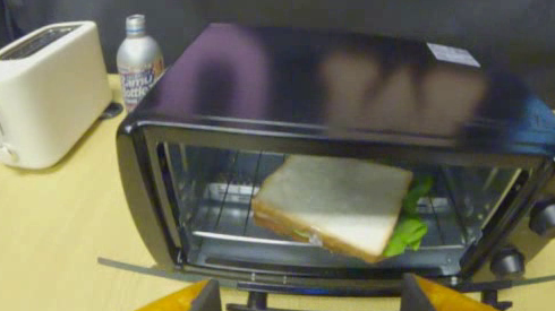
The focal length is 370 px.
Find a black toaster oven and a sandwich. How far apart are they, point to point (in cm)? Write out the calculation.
Black toaster oven: at (356, 155), depth ≈ 20.3 cm
Sandwich: at (338, 206), depth ≈ 26.3 cm
Difference in the image plane ≈ 4.5 cm
Depth difference = 26.3 - 20.3 = 6.0 cm
Distance = √(difference in the image plane² + depth difference²) = √(4.5² + 6.0²) = 7.5 cm
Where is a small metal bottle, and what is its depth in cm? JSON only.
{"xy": [138, 59], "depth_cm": 41.3}
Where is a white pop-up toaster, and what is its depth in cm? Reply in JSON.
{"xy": [39, 93], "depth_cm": 35.9}
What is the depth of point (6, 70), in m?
0.322
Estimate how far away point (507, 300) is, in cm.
30.5
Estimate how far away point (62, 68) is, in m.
0.403
